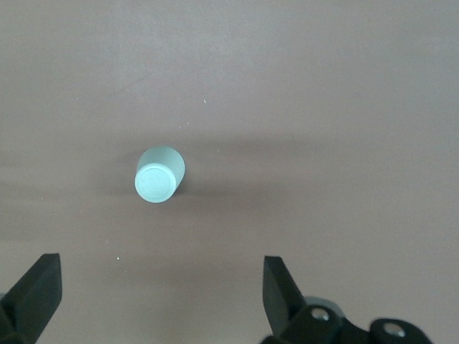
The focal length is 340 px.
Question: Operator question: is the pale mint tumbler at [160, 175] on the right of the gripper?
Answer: no

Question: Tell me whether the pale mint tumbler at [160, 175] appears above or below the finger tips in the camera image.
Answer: above

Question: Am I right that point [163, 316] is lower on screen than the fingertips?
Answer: yes

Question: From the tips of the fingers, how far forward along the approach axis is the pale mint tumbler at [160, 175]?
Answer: approx. 30.0 cm

